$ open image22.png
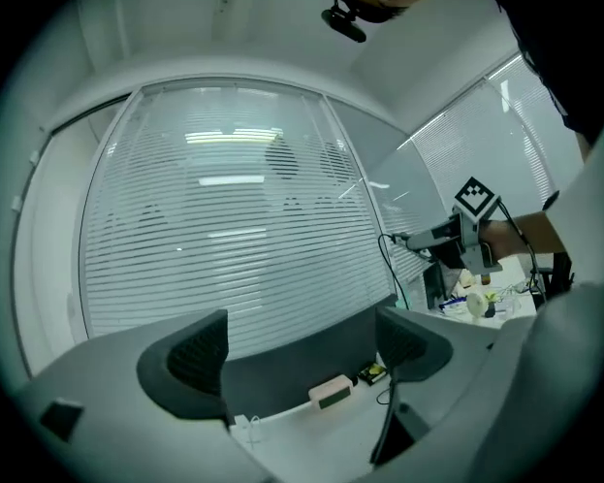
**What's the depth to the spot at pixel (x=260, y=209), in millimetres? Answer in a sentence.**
As far as I can tell, the spot at pixel (x=260, y=209) is 525 millimetres from the camera.

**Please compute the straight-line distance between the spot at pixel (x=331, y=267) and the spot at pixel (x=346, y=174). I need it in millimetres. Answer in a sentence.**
The distance from the spot at pixel (x=331, y=267) to the spot at pixel (x=346, y=174) is 515 millimetres.

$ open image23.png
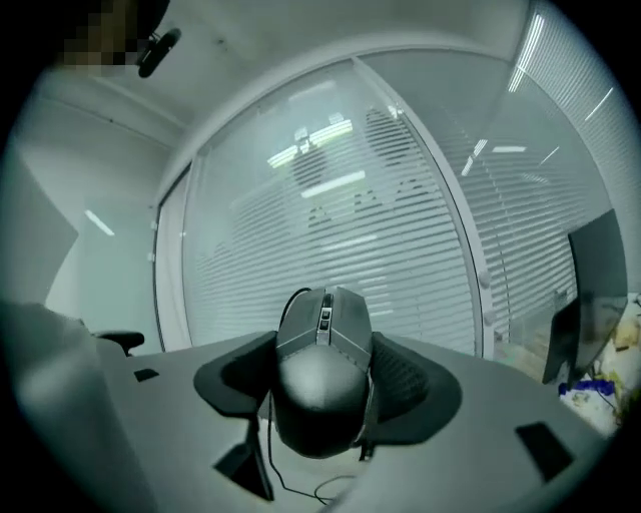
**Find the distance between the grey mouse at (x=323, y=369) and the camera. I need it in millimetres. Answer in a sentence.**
The camera's distance to the grey mouse at (x=323, y=369) comes out to 81 millimetres.

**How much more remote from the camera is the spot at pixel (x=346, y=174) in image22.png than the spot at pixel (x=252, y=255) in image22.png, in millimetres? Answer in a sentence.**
The additional distance from the camera to the spot at pixel (x=346, y=174) in image22.png, beyond the spot at pixel (x=252, y=255) in image22.png, is 258 millimetres.

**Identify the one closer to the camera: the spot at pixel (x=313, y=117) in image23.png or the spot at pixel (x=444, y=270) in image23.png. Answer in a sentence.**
Of the spot at pixel (x=313, y=117) in image23.png and the spot at pixel (x=444, y=270) in image23.png, the one in front from the camera's view is the spot at pixel (x=444, y=270) in image23.png.

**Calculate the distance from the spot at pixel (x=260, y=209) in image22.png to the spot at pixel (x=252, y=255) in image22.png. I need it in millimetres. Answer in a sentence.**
A straight line from the spot at pixel (x=260, y=209) in image22.png to the spot at pixel (x=252, y=255) in image22.png would be 171 millimetres long.

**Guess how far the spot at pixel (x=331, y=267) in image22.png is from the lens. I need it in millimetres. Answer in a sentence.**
The spot at pixel (x=331, y=267) in image22.png lies at roughly 571 millimetres from the camera.

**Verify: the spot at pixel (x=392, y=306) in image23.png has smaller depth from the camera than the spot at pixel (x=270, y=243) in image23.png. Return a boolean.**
True

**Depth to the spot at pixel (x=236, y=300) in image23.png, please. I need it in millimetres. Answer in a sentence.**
The spot at pixel (x=236, y=300) in image23.png sits 575 millimetres from the camera.

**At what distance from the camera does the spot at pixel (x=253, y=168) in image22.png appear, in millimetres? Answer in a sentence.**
Seen from the camera, the spot at pixel (x=253, y=168) in image22.png lies at a depth of 553 millimetres.

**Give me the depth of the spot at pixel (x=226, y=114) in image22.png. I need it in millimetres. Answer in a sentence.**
The range from the camera to the spot at pixel (x=226, y=114) in image22.png is 562 millimetres.

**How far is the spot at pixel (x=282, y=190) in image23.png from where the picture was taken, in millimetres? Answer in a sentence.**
As far as I can tell, the spot at pixel (x=282, y=190) in image23.png is 551 millimetres from the camera.

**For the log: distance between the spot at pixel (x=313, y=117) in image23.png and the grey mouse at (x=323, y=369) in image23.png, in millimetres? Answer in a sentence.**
The straight-line distance between the spot at pixel (x=313, y=117) in image23.png and the grey mouse at (x=323, y=369) in image23.png is 839 millimetres.

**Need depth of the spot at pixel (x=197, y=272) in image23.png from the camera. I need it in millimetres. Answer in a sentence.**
The distance from the camera to the spot at pixel (x=197, y=272) in image23.png is 708 millimetres.

